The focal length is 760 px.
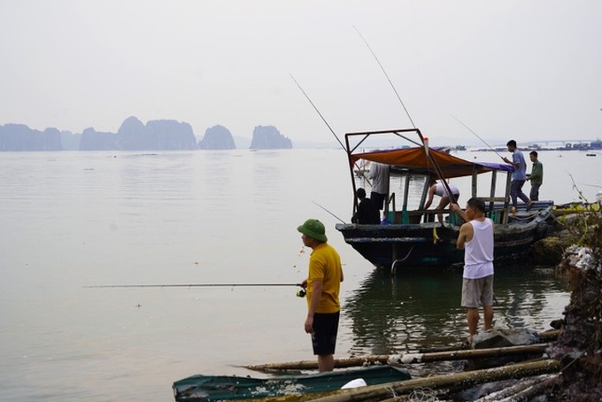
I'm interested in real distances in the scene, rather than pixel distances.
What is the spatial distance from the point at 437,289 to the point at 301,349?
4.91 metres

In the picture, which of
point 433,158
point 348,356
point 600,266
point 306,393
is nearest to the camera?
point 600,266

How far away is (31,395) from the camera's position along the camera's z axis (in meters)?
9.54

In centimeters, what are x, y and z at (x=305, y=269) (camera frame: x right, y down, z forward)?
(13, 179, 1981)

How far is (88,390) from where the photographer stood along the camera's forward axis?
9.65 metres

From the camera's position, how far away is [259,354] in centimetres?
1107

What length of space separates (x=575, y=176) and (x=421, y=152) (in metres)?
67.6

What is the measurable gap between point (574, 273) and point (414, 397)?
67.9 inches

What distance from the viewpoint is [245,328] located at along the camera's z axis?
1288 centimetres

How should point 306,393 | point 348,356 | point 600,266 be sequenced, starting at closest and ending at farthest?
point 600,266
point 306,393
point 348,356

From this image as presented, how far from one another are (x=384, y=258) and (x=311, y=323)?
9163mm

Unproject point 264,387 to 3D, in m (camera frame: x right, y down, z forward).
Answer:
(-0.36, 1.81, 7.38)

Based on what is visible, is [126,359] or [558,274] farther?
[126,359]

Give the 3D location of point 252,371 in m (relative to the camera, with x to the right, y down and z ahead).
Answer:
(-0.63, 2.21, 9.86)

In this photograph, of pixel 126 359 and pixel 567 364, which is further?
pixel 126 359

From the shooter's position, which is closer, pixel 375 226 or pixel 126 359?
pixel 126 359

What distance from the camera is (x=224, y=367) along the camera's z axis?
1047 centimetres

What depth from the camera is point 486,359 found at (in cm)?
738

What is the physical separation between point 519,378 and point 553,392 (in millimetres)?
666

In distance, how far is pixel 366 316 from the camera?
13430 mm

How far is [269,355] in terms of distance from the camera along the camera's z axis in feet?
36.0

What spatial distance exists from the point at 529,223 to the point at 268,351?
8.54 metres

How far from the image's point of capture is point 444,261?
648 inches
